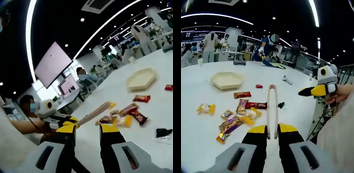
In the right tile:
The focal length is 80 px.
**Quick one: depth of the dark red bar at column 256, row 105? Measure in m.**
0.300 metres

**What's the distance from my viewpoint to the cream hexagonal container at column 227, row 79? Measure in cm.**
44.6 centimetres

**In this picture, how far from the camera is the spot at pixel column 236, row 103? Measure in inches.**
11.7 inches

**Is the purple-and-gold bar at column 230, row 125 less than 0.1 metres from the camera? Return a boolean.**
false

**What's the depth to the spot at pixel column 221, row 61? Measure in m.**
2.310 metres

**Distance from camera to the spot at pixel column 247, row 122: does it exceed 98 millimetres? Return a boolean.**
true

